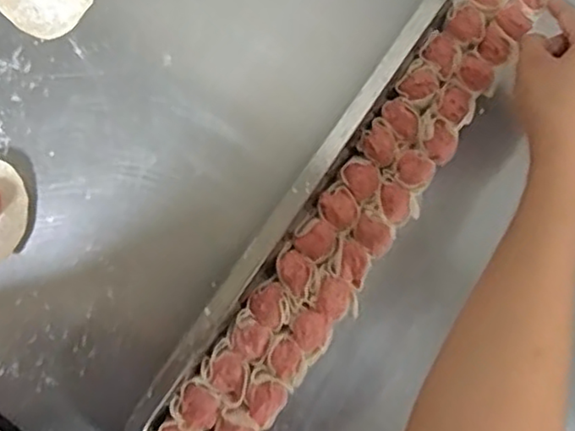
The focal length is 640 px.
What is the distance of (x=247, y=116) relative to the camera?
523 mm

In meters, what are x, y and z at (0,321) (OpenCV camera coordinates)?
(-0.221, 0.079, 0.495)

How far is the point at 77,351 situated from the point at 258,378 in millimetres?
141

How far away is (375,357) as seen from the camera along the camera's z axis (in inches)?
20.44

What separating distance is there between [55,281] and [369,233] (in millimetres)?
244

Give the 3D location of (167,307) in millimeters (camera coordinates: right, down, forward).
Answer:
(-95, 68, 514)

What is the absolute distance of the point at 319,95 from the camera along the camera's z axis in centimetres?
53.4

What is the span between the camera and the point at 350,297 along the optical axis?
0.488 meters

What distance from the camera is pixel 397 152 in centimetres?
49.6

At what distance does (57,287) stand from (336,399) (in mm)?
228

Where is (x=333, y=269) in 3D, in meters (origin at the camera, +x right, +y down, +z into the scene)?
(0.032, 0.036, 0.490)

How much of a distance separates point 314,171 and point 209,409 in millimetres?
182

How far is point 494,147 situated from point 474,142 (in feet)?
0.059

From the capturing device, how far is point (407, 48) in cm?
48.4

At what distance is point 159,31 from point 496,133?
0.325 m

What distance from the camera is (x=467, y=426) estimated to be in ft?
1.151

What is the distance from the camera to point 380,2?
21.41 inches

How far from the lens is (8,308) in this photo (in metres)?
0.496
